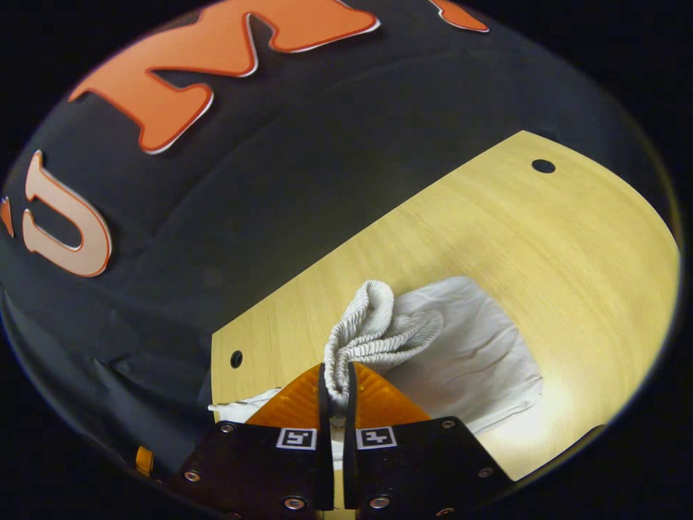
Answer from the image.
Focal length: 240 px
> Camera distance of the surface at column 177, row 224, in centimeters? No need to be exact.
35 cm
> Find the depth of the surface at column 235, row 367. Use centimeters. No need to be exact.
51 cm
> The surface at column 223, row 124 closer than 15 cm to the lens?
Nope
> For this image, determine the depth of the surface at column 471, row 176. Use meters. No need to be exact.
0.49 m
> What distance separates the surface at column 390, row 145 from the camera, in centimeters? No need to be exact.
39 cm
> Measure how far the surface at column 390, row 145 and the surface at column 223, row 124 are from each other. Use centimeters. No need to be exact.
30 cm
